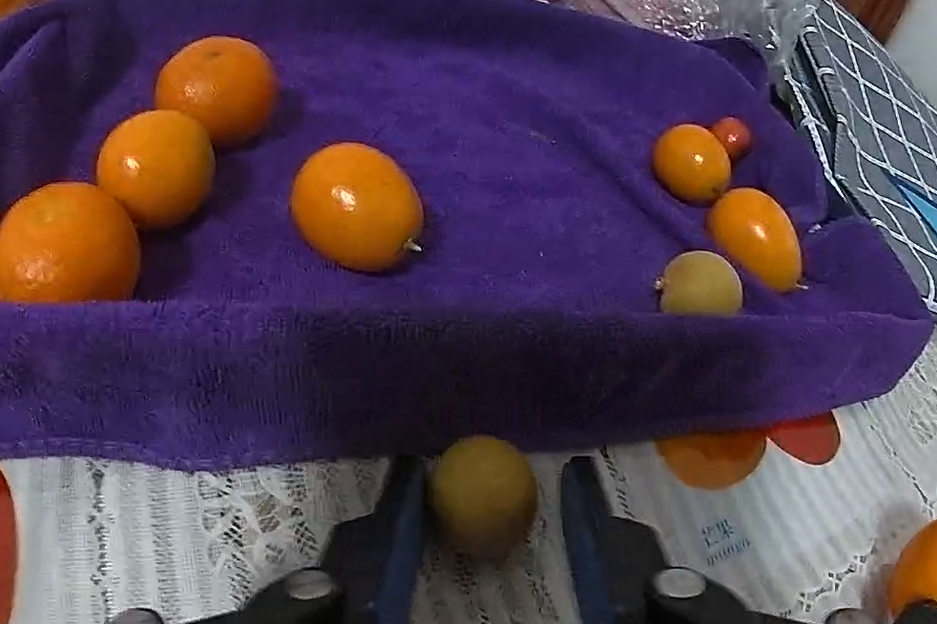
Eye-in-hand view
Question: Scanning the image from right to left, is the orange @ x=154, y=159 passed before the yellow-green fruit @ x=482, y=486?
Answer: no

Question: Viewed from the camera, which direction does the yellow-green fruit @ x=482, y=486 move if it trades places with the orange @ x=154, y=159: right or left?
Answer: left

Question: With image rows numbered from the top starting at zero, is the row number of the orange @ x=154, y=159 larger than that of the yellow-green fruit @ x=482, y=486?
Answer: no

